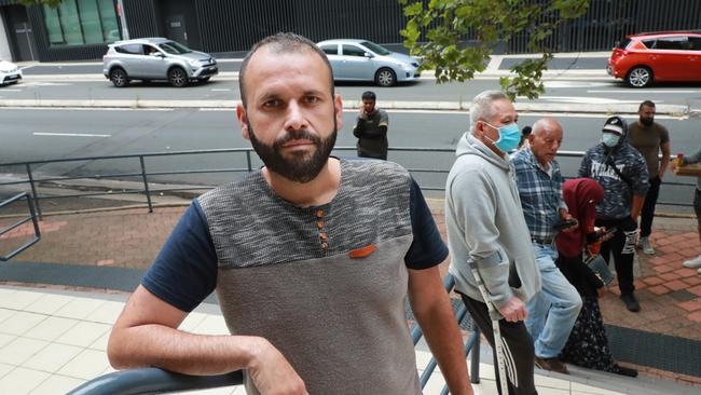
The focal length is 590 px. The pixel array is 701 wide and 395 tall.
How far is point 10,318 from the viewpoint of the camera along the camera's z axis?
5.53m

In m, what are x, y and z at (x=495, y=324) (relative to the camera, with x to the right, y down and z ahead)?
(0.84, 0.73, 3.41)

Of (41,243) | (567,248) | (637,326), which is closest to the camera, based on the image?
(567,248)

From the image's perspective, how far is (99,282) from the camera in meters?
6.38

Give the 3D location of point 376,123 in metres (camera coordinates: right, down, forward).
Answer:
(0.36, -1.00, 7.97)

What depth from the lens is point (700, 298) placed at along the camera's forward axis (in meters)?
5.61

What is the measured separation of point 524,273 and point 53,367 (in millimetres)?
3709

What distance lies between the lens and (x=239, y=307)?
5.10 feet

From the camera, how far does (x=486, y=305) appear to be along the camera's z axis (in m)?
3.47

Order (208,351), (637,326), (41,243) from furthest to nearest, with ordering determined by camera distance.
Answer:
(41,243) > (637,326) > (208,351)

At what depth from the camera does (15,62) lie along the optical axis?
33.8 m

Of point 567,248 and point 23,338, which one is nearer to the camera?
point 567,248

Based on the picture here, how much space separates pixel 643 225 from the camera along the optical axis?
6.75m

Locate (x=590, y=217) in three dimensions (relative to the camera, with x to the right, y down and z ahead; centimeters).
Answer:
(177, 15, 435)

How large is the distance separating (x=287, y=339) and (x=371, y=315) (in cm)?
24

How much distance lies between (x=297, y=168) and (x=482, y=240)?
6.45 feet

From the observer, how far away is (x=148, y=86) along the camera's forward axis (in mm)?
23047

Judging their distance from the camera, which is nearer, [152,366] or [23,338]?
[152,366]

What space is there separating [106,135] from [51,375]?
38.6 feet

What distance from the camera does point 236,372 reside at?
1.57 meters

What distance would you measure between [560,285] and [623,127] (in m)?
1.99

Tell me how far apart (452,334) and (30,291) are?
5548 mm

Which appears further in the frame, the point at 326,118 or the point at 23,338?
the point at 23,338
